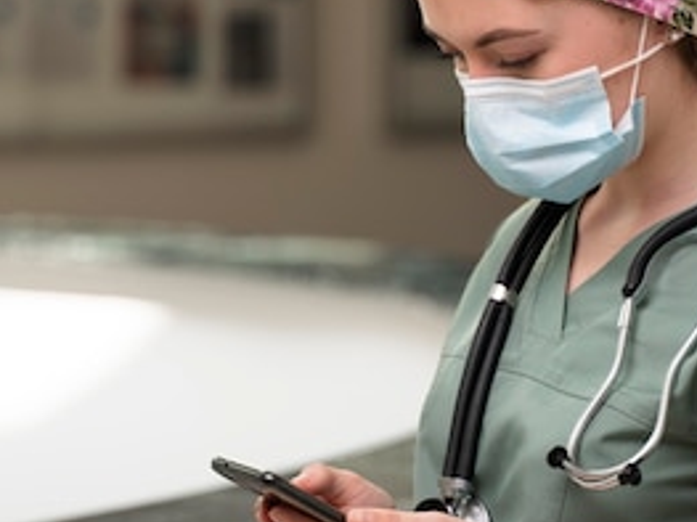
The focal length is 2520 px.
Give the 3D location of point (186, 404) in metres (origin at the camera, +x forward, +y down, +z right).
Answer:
(5.46, 0.31, -0.35)

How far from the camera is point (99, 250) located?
5.83 metres

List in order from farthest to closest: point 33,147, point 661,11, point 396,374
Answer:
point 33,147, point 396,374, point 661,11

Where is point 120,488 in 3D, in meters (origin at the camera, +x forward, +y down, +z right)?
(5.43, 0.49, -0.49)

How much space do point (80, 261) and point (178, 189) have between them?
407 centimetres

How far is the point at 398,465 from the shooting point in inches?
131

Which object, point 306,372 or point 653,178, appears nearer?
point 653,178

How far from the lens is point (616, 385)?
2052mm

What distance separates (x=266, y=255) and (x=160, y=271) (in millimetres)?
245

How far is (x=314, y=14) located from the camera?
397 inches

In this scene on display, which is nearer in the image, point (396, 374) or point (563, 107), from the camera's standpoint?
point (563, 107)

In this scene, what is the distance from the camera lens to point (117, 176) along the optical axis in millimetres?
9772

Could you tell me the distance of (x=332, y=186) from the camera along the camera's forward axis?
10.2m

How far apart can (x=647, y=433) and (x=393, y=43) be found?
8287 millimetres

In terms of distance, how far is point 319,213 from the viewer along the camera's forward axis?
33.5 ft

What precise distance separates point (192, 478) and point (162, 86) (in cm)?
464

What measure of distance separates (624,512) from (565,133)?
312 mm

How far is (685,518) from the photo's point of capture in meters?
2.04

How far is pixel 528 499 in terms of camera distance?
6.91ft

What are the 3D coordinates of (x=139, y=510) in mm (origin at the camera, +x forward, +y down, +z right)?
(3098, 307, -258)

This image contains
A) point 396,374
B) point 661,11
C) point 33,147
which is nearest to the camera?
point 661,11

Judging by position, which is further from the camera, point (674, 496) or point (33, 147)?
point (33, 147)

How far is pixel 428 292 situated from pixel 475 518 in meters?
3.19
